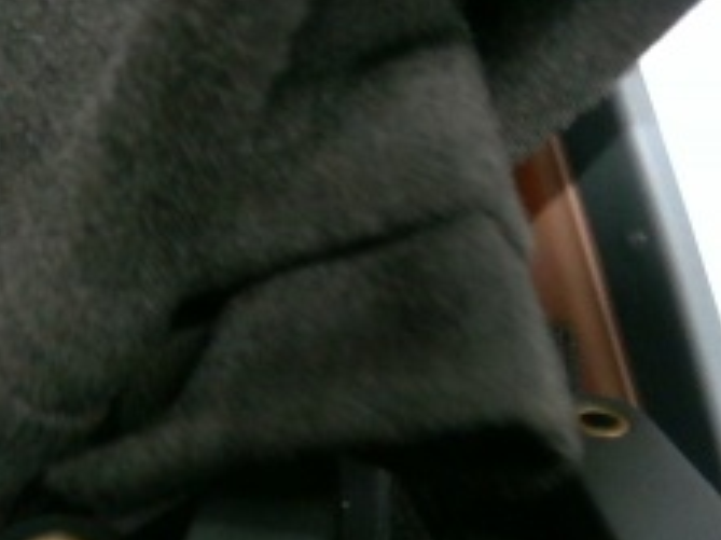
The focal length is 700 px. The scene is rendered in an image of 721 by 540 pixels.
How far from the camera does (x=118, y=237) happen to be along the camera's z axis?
0.073m

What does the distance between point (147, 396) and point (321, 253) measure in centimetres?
2.6

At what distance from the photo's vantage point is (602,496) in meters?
0.067

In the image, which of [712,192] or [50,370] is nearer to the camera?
[50,370]

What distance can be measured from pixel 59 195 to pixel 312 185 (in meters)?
0.026

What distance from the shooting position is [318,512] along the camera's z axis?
0.066m

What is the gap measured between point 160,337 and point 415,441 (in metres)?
0.031

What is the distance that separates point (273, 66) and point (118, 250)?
25 millimetres

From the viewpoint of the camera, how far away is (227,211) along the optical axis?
7.4 cm

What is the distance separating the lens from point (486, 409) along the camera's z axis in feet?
0.212

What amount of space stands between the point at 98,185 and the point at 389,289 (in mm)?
31

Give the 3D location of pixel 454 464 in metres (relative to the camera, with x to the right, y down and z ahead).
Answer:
(0.009, 0.019, 0.070)

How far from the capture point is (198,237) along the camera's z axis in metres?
0.075

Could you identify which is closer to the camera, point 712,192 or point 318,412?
point 318,412

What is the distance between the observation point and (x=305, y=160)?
73mm

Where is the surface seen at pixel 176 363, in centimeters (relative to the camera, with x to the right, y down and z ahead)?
(-2.1, 1.1, 7.9)

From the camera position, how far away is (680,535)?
6.2 cm

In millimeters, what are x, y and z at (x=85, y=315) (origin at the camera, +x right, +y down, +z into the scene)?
(-30, 5, 74)

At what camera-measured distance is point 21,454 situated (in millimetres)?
78

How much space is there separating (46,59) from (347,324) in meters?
0.042

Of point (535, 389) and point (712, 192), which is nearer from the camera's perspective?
point (535, 389)
